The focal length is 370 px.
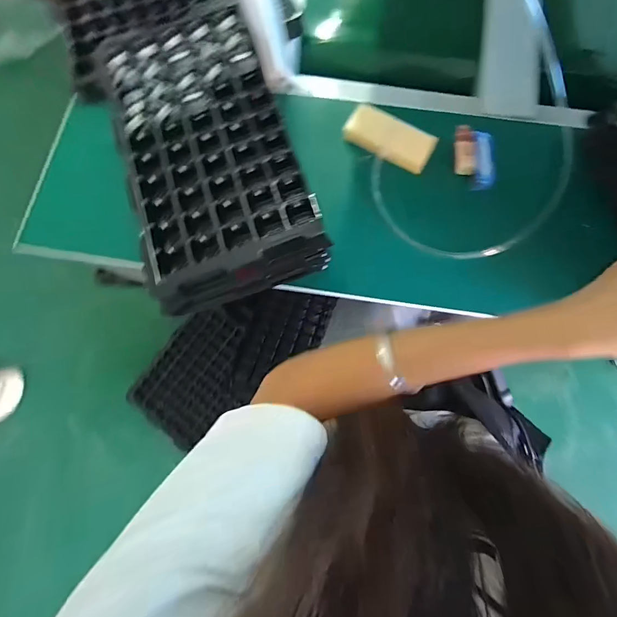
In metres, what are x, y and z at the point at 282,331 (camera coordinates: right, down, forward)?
(-0.059, 0.049, 1.005)

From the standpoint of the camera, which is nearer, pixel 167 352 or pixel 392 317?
pixel 392 317

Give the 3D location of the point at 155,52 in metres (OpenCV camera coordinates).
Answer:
(-0.201, -0.345, 0.480)

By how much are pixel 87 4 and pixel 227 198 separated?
17.92 inches

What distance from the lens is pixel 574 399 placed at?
1077 millimetres

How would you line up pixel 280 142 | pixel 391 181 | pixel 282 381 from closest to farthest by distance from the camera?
pixel 282 381
pixel 280 142
pixel 391 181

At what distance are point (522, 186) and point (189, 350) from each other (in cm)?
90.4

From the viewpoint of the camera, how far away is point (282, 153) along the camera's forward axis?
0.43 m

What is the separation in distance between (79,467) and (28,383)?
310 mm

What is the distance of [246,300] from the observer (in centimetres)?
106.7

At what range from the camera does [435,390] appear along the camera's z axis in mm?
533

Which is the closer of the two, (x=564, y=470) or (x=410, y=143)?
(x=410, y=143)

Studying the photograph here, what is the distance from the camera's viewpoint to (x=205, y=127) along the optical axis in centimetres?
45.5

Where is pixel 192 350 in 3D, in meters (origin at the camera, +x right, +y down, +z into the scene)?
(-0.300, 0.099, 1.082)

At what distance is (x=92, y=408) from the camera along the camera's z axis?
1.30 metres

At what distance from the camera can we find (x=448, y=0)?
0.69 metres

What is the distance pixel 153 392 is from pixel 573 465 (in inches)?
47.86

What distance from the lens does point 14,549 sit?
4.263ft

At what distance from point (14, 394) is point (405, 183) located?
137.1 cm

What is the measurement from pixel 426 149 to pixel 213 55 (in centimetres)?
31.0

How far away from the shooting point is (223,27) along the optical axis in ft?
1.53

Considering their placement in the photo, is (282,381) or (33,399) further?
(33,399)

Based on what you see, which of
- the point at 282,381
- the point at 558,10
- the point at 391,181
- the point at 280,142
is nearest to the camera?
the point at 282,381
